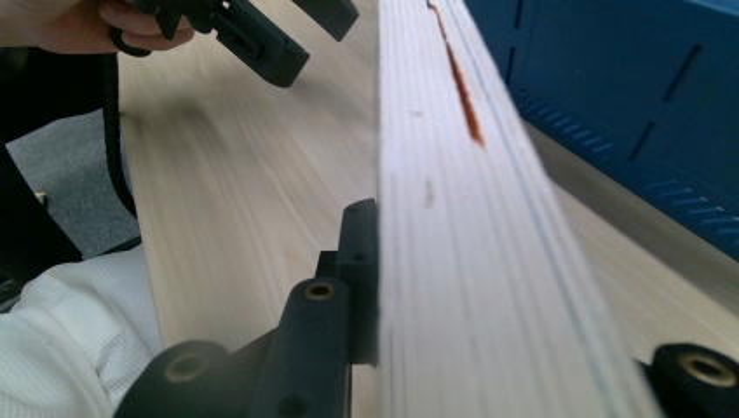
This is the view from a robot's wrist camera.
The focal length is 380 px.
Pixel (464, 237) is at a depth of 7.4 cm.
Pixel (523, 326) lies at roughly 6.3 cm from the camera.
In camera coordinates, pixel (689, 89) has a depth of 14.1 cm.
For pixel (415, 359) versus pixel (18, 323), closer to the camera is pixel (415, 359).
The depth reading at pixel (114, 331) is 25.3 cm.
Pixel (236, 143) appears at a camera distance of 25.8 cm.
